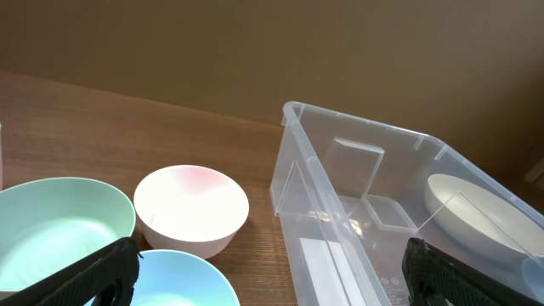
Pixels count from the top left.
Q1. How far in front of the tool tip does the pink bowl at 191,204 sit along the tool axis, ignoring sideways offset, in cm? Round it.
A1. about 21 centimeters

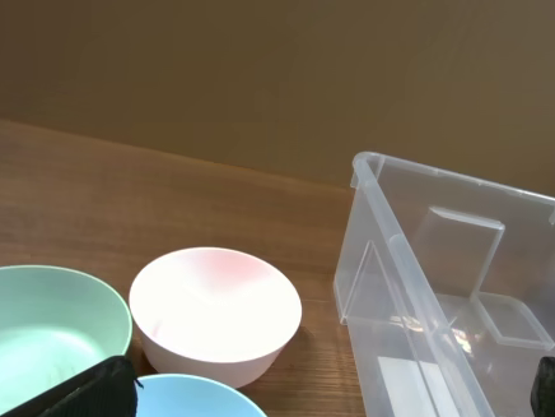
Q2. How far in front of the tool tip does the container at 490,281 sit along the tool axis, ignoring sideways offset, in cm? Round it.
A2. about 34 centimeters

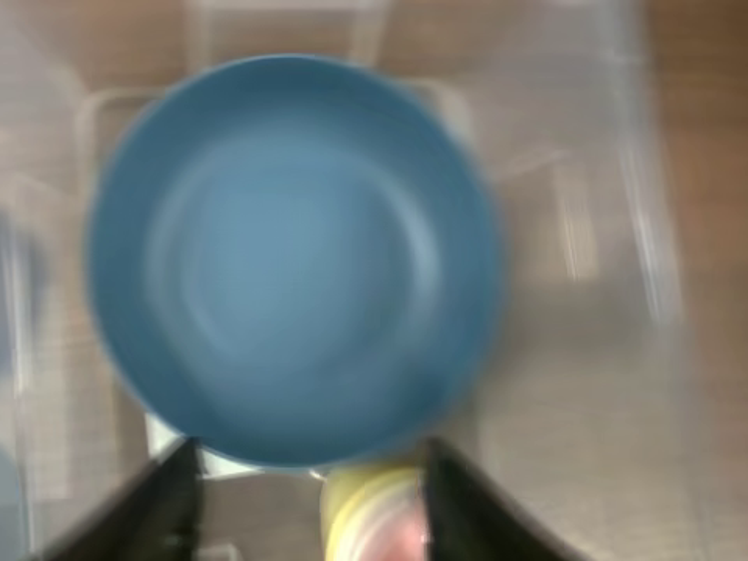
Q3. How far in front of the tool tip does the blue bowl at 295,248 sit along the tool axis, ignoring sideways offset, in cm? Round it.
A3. about 20 centimeters

